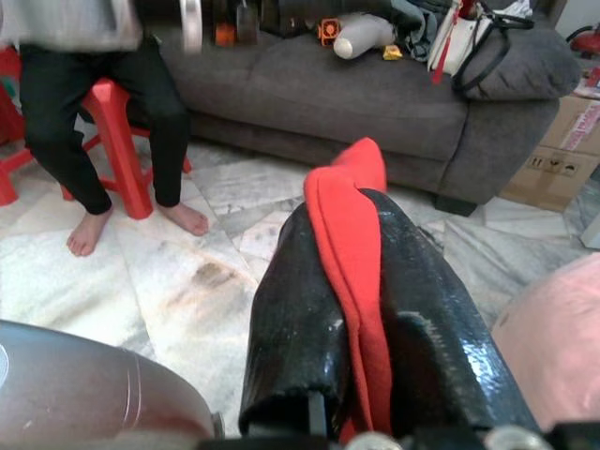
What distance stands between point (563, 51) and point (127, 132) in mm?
1157

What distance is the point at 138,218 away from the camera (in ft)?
3.925

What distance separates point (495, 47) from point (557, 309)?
0.695 metres

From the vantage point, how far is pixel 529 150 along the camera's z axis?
3.447 feet

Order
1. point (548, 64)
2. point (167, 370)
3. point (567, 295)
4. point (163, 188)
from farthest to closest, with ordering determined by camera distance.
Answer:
point (163, 188)
point (548, 64)
point (567, 295)
point (167, 370)

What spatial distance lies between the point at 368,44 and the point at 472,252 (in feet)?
2.268

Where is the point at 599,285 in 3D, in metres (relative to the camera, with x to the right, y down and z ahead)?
(0.569, 0.125, 0.720)

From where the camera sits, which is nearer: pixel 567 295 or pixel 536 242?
pixel 567 295

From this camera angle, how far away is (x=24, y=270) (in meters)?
1.036

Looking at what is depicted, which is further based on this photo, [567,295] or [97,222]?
[97,222]

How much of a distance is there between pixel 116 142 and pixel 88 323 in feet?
1.577

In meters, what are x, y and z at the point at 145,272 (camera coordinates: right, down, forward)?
(-0.428, 0.145, 1.051)

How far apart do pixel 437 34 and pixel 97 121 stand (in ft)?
3.237

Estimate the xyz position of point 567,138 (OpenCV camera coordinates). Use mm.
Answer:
(828, -253, 1171)

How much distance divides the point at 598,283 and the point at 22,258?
1.395 m

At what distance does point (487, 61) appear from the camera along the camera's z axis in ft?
3.224

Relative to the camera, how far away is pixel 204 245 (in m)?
1.131

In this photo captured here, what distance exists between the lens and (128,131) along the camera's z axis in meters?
1.064

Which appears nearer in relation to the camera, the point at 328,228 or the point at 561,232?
the point at 328,228

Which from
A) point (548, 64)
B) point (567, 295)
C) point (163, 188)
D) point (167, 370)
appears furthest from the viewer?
point (163, 188)

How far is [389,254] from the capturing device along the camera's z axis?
0.203 feet

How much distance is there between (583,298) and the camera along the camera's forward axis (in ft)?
2.345

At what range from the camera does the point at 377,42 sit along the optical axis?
3.686 ft
